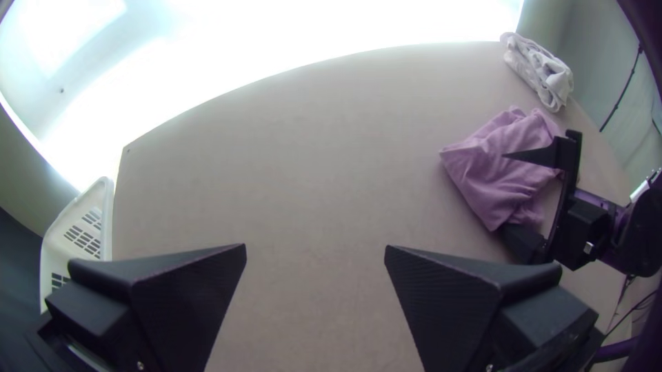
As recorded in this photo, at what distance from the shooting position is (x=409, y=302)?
3.25 inches

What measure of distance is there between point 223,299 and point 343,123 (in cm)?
29.6

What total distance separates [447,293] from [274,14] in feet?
1.999

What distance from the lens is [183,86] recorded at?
48.7cm

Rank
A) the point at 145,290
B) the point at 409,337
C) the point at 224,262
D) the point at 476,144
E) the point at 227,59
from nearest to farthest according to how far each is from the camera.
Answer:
the point at 145,290 < the point at 224,262 < the point at 409,337 < the point at 476,144 < the point at 227,59

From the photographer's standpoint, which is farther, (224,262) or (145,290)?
(224,262)

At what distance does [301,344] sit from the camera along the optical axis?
19.3cm

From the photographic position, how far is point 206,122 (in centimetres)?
37.4

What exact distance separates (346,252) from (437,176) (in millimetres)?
150

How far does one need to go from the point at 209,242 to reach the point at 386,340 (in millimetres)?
221

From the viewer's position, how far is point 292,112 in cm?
35.5

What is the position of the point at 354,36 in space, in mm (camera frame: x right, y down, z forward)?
(107, -418, 540)

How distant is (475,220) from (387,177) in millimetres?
124

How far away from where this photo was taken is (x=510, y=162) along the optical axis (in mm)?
235

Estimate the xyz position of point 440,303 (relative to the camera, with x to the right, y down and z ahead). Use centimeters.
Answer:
(4.1, 3.6, 6.2)

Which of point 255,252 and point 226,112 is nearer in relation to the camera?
point 255,252

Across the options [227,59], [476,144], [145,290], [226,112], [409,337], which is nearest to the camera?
[145,290]

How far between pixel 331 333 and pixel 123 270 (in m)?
0.200

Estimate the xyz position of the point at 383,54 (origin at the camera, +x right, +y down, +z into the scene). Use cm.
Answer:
(14.9, -29.3, 43.5)

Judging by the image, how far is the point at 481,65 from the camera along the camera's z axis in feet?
1.348

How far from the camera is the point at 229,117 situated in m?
0.370

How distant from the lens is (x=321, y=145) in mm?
314

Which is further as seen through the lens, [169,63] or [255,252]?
[169,63]
